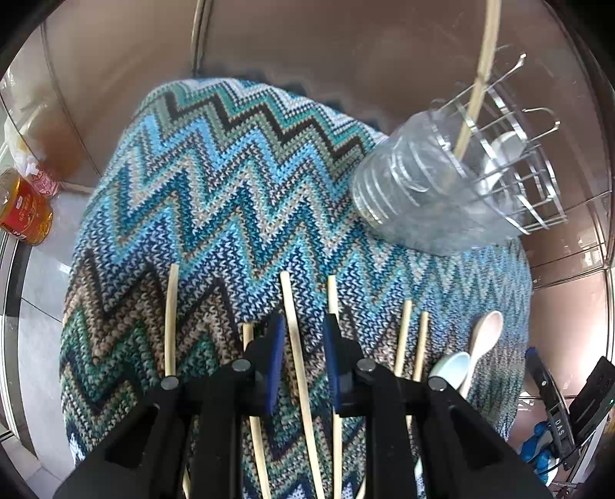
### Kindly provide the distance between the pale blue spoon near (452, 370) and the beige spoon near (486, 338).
Approx. 8.1 cm

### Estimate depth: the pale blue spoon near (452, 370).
Approx. 15.9 cm

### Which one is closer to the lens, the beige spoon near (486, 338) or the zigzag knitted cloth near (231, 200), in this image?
The zigzag knitted cloth

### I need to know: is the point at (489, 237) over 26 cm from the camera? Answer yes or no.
No

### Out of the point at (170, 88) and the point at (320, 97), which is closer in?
The point at (170, 88)

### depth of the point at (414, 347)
Approx. 17.2 cm

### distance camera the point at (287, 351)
Approx. 13.7 cm

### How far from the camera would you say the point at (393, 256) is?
Approx. 18.3 cm

